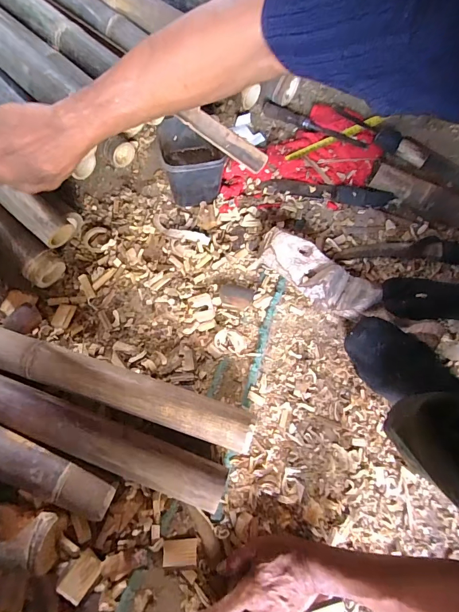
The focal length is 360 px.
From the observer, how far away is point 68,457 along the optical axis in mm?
491

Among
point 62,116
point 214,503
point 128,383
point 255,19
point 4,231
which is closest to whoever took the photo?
point 255,19

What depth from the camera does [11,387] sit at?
522 mm

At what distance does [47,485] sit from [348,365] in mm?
473

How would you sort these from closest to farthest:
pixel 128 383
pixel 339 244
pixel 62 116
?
pixel 62 116, pixel 128 383, pixel 339 244

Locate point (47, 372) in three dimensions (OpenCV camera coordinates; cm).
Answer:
(-26.5, 9.7, 52.4)

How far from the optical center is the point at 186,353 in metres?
0.61

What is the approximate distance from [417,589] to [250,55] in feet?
1.77

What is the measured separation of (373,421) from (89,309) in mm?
507

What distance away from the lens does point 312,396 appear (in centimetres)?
57.9

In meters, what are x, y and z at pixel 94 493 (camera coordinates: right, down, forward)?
(-0.179, 0.248, 0.477)

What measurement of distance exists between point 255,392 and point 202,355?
4.21 inches

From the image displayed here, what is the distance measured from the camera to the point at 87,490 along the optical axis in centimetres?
47.5

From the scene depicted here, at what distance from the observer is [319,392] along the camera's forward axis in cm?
58.2

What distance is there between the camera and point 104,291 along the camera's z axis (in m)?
0.65

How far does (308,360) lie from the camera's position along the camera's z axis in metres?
0.60

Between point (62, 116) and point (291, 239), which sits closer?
point (62, 116)

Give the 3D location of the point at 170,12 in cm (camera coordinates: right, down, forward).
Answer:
(-10.5, -52.2, 64.1)

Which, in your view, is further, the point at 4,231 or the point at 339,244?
the point at 339,244

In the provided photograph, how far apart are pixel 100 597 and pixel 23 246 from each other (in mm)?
520

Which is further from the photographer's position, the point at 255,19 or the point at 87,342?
the point at 87,342

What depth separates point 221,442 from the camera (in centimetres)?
51.0

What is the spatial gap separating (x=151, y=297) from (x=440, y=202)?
1.830 ft
